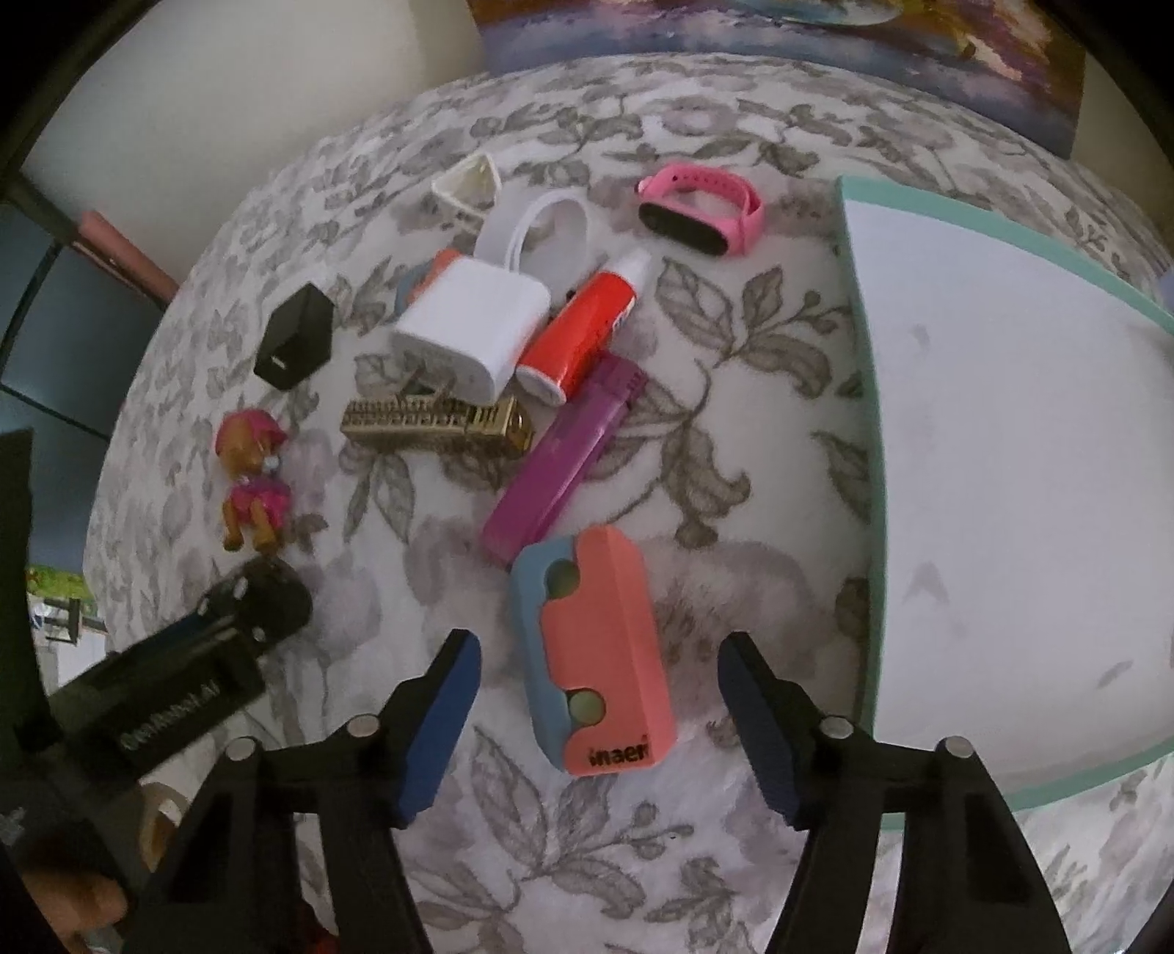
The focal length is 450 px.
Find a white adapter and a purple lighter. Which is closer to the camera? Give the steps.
White adapter: at (469, 330), depth ≈ 12.7 cm
Purple lighter: at (565, 456), depth ≈ 14.8 cm
Comparison: 12.7 < 14.8
Closer to the camera: white adapter
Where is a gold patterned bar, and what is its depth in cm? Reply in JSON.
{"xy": [439, 425], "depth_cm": 15.3}
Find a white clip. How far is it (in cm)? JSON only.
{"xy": [469, 183], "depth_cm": 15.4}
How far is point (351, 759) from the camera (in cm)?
6.3
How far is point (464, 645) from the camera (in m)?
0.10
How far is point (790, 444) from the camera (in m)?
0.14
